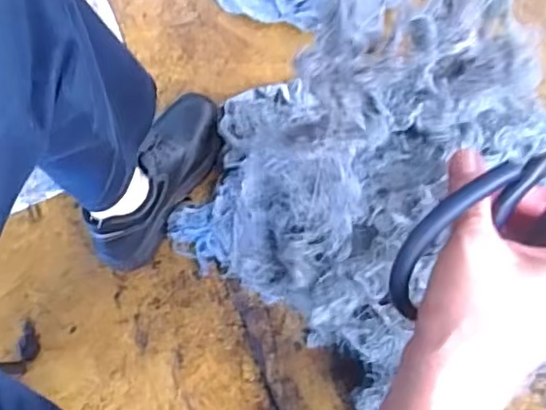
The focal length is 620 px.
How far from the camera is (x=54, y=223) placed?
87.5 centimetres

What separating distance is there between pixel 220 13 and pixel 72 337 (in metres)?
0.539

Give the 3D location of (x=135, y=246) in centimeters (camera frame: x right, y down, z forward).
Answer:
(-17.6, 5.3, 79.3)

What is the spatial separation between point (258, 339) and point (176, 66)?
1.428 feet

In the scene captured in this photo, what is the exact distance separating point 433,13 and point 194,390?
1.824 ft

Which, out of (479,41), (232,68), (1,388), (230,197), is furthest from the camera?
(232,68)

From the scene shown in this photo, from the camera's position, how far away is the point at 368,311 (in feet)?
2.325

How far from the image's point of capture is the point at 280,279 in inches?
30.86

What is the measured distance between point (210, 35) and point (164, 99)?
130 millimetres

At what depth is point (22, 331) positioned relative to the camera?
32.41 inches

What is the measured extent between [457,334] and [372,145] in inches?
22.00

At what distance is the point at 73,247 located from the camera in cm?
86.0

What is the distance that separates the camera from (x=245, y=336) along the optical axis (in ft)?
2.602

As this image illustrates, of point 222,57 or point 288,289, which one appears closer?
point 288,289

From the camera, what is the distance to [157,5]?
0.989 m

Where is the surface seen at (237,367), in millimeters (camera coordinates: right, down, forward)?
(-45, 207, 782)

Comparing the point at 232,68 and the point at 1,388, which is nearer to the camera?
the point at 1,388

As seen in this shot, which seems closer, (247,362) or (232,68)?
(247,362)

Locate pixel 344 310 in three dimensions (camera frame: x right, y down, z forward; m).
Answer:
(0.083, 0.124, 0.716)

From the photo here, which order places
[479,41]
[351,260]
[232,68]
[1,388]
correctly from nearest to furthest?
[1,388]
[479,41]
[351,260]
[232,68]

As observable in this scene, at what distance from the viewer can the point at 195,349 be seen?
796 millimetres

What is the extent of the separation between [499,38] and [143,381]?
58.0 centimetres

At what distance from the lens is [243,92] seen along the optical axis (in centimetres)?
90.2
